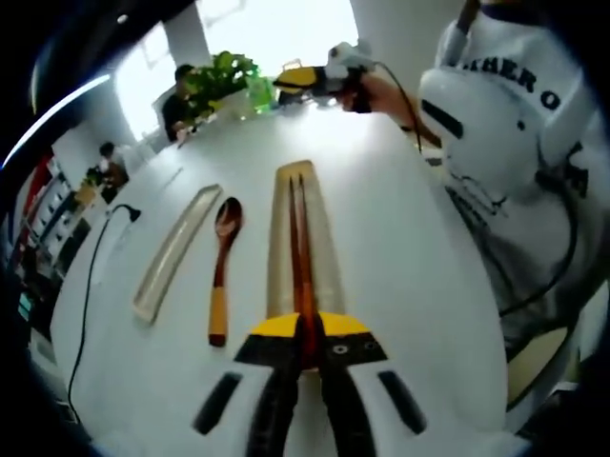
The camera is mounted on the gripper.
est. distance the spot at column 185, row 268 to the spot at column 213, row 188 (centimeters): 16.7
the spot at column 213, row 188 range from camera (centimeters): 31.6
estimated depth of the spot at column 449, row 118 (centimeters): 12.2
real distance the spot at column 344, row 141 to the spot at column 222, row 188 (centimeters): 23.5
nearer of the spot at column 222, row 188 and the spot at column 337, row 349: spot at column 337, row 349
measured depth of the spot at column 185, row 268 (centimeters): 19.9
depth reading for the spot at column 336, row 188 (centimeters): 24.5
